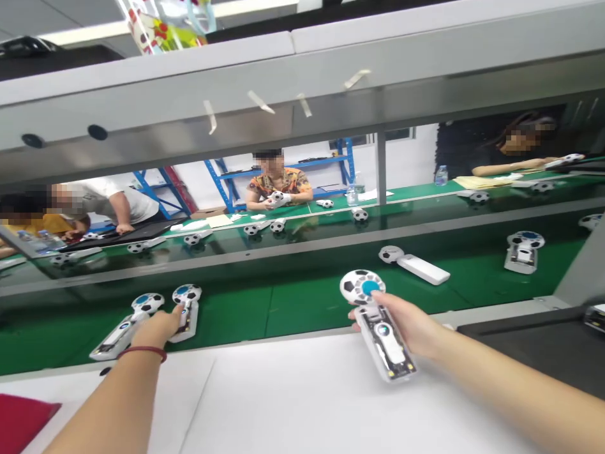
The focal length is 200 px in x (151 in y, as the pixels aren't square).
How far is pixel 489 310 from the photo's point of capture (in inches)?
14.22

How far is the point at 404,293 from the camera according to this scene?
0.450m

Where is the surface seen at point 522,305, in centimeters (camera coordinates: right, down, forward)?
(40.4, 19.2, 35.7)

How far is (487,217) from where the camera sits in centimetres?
72.7

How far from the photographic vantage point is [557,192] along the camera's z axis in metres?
0.952

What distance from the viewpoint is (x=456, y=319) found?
347 millimetres

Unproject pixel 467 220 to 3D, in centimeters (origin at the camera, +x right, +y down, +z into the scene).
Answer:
(60.9, -3.2, 72.7)

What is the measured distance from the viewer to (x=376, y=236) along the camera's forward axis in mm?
737

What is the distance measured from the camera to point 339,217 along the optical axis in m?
1.451

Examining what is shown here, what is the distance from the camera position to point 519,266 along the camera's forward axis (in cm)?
43.4

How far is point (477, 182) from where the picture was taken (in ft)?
4.080

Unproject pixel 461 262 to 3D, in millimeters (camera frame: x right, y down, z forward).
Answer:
(431, 128, 532)
